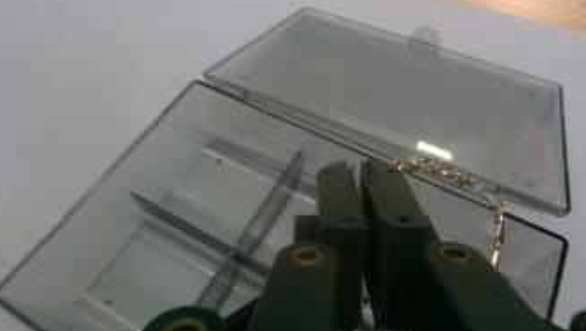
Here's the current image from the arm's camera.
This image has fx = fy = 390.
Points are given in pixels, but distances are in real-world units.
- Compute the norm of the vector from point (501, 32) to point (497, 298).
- The distance is about 11 inches.
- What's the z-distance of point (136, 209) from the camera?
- I'd estimate 8 inches.
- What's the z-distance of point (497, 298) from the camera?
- 2 inches from the camera.
